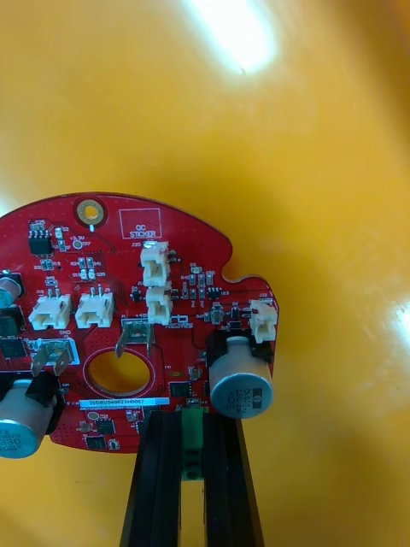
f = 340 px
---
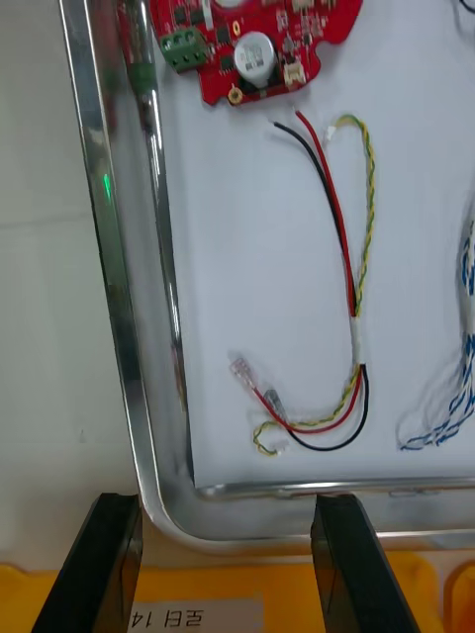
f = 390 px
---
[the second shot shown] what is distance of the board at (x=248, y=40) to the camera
5.8 inches.
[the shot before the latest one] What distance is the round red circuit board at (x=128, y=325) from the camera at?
3.7 inches.
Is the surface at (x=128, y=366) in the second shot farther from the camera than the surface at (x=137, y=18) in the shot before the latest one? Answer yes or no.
Yes.
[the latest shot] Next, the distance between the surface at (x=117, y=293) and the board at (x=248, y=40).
4.4 inches.
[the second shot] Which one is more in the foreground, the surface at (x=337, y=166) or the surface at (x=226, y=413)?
The surface at (x=337, y=166).
